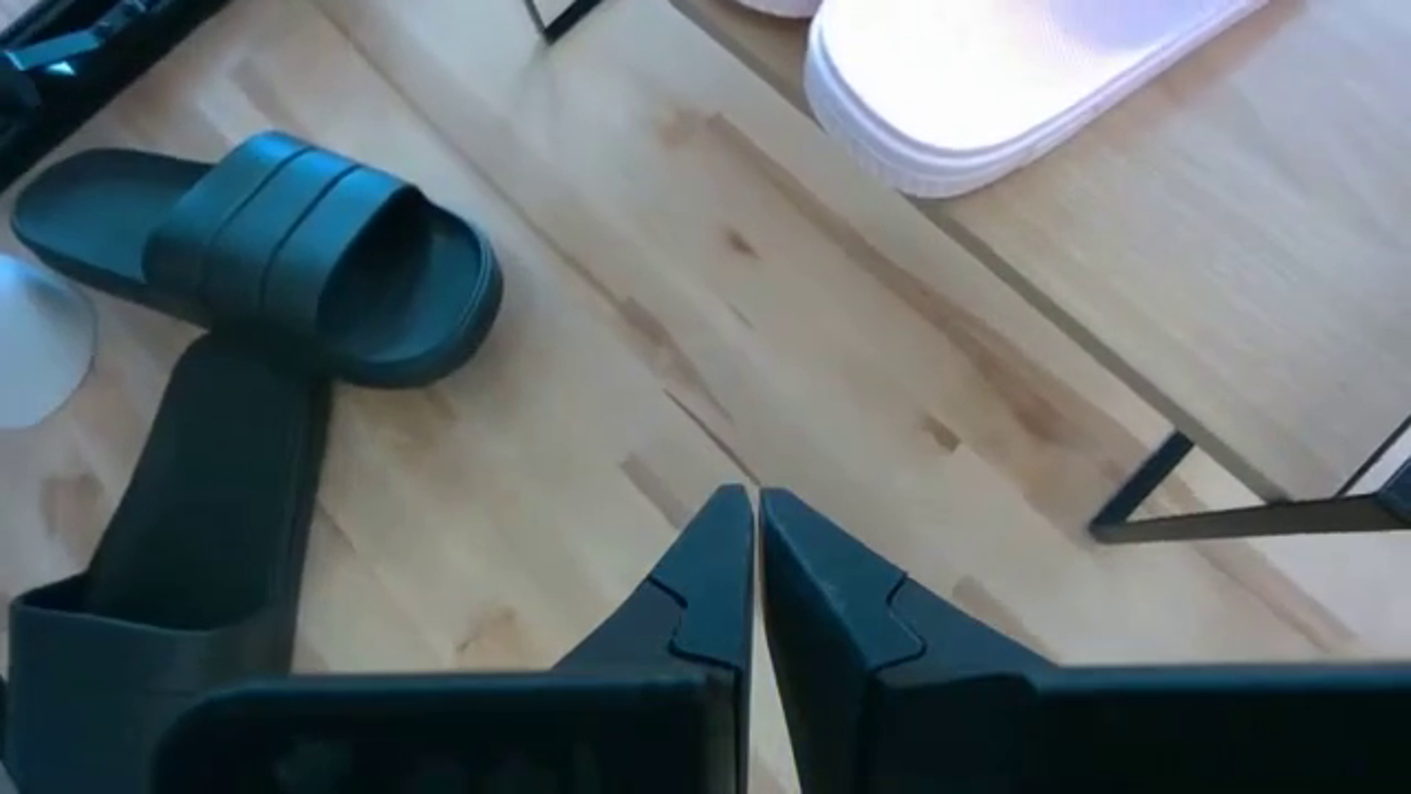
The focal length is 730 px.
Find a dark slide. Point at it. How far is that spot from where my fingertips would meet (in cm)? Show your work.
Where the fingertips would meet: at (774, 521), depth: about 10.9 cm
Dark slide: at (276, 243), depth: about 33.7 cm
Forward = object depth - fingertip depth = 33.7 - 10.9 = 22.8 cm
Right of the fingertips: about -21.1 cm
Down from the fingertips: about -9.1 cm
Total distance = sqrt(forward^2 + right^2 + down^2) = sqrt(22.8^2 + (-21.1)^2 + (-9.1)^2) = 32.4 cm
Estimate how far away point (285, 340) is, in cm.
35.0
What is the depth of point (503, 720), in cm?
3.5
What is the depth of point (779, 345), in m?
0.374
